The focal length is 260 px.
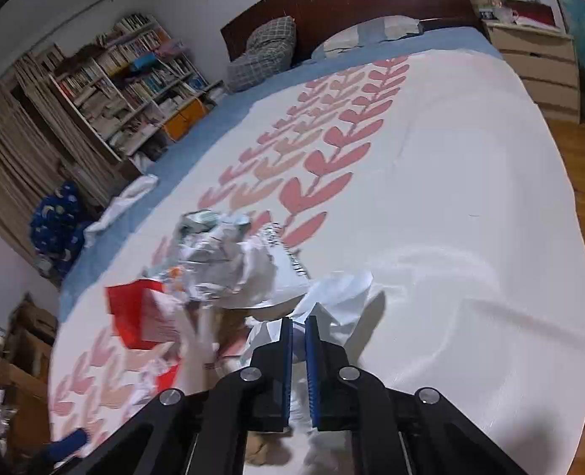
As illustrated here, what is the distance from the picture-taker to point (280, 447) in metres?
0.119

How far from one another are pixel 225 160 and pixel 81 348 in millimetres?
535

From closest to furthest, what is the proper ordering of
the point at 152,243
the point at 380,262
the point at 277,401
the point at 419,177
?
the point at 277,401 < the point at 380,262 < the point at 419,177 < the point at 152,243

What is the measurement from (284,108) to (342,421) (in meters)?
0.733

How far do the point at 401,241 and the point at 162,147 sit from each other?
7.733 feet

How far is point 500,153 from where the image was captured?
7.58 inches

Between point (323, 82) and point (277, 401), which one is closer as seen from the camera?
point (277, 401)

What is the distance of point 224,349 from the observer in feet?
0.626

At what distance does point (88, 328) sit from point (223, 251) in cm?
46.6

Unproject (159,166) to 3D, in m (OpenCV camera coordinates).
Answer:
(-0.732, -0.408, 1.280)

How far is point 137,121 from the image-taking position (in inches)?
77.50

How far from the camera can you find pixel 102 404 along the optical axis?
22.1cm

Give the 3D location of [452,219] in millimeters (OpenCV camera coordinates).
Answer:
(125, -16, 177)

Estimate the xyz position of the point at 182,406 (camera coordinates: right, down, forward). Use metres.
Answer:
(-0.032, 0.047, 0.057)

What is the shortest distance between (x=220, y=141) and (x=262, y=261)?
2.386ft

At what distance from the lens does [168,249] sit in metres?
0.416

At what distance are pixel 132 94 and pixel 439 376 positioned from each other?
2.753 meters

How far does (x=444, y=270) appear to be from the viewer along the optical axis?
6.06 inches

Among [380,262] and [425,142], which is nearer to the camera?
[380,262]

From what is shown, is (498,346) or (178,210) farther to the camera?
(178,210)

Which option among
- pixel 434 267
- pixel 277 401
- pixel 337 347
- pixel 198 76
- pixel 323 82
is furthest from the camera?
pixel 198 76

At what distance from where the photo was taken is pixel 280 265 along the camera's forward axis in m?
0.206

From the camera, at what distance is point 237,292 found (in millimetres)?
190
